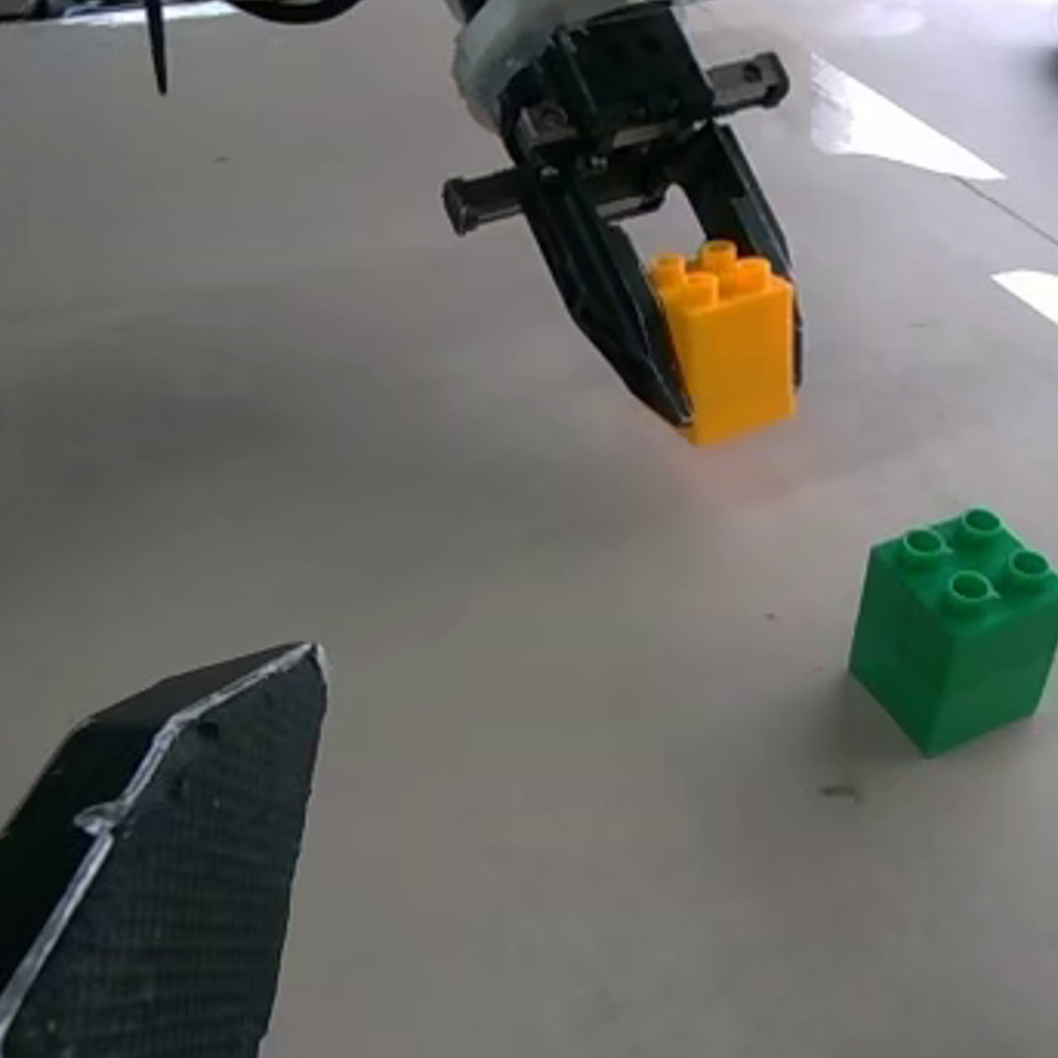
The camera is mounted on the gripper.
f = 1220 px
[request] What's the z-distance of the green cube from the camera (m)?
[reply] The depth is 0.246 m.
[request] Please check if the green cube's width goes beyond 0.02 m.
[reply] Yes.
